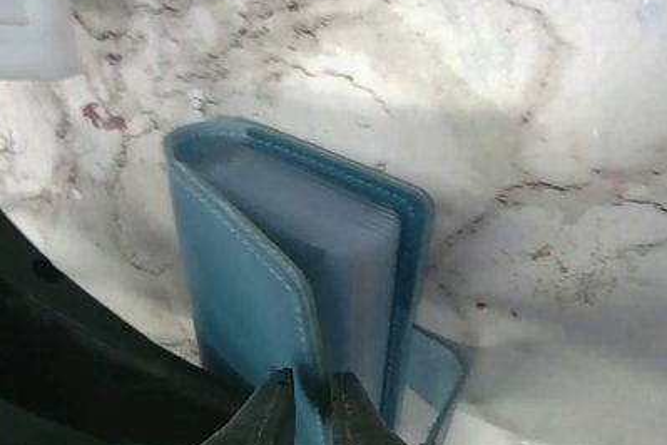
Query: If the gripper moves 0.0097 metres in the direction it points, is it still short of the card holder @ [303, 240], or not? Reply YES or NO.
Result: YES
